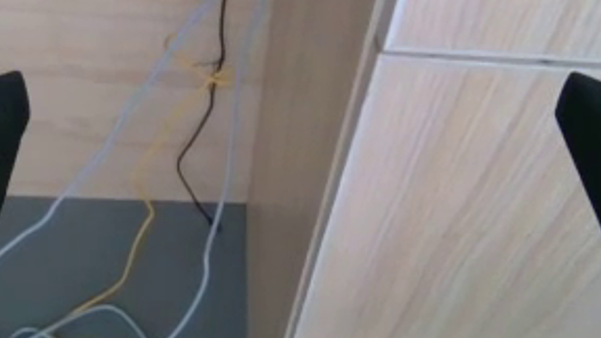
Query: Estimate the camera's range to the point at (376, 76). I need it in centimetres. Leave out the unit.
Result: 38.5
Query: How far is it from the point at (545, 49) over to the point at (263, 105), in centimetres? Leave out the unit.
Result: 69.2
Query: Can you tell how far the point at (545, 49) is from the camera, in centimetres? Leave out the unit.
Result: 37.5
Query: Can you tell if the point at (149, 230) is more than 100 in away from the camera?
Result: No.
